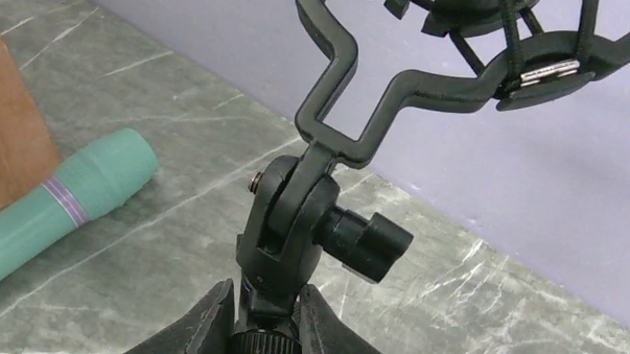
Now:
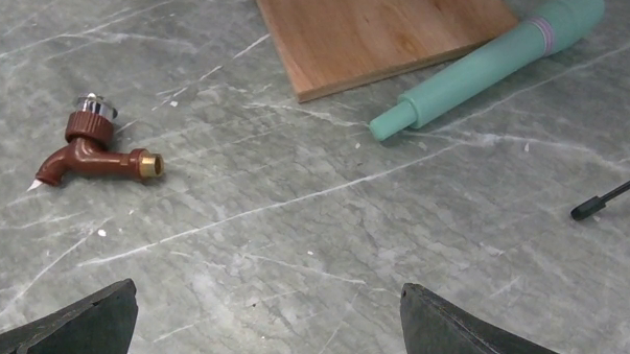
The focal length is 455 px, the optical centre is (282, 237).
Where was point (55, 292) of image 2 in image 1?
out of view
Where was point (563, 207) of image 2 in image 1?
out of view
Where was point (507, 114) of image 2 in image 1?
[33, 314]
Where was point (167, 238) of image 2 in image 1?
out of view
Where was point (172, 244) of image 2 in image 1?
out of view
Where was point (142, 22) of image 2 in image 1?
out of view
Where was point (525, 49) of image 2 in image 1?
[39, 226]
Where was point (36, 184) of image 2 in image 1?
out of view
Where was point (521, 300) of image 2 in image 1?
out of view
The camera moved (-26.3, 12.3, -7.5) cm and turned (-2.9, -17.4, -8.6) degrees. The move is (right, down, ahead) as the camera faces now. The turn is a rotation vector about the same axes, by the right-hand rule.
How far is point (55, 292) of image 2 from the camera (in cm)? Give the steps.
Same point in image 1: out of view, so can't triangulate
Depth by eye: about 35.3 cm
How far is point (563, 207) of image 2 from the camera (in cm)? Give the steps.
Same point in image 1: out of view, so can't triangulate
Depth by eye: about 34.8 cm
